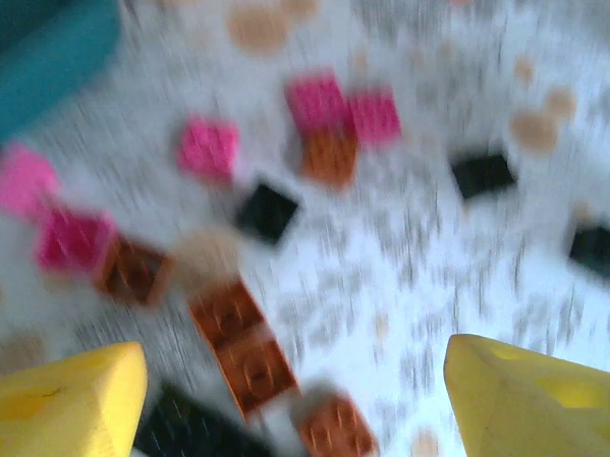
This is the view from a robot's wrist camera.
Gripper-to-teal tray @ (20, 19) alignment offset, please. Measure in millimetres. Move 176 mm left and 74 mm up.
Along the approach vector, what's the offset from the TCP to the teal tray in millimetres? Around 214 mm forward.
